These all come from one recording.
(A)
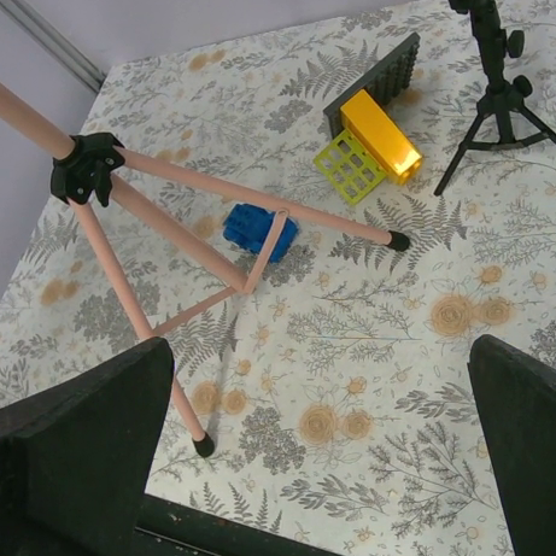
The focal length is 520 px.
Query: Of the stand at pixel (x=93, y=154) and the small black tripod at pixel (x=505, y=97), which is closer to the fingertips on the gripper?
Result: the stand
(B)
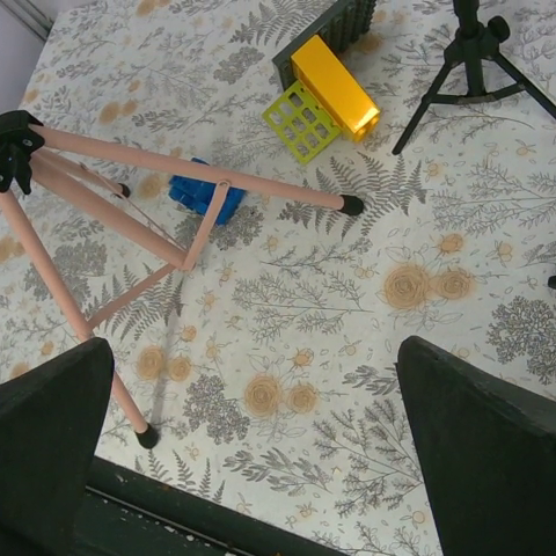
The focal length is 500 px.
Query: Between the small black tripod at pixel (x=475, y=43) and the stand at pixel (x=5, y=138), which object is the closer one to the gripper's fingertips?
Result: the stand
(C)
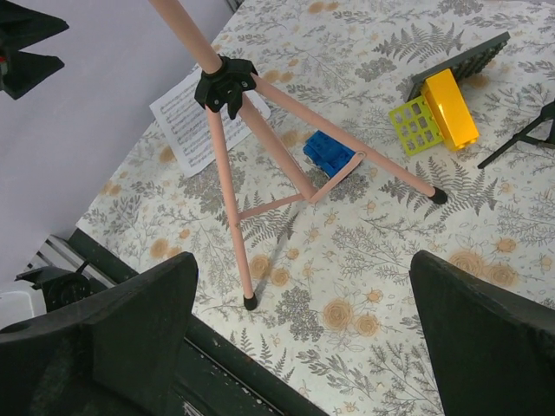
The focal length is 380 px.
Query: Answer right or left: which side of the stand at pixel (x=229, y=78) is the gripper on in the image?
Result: right
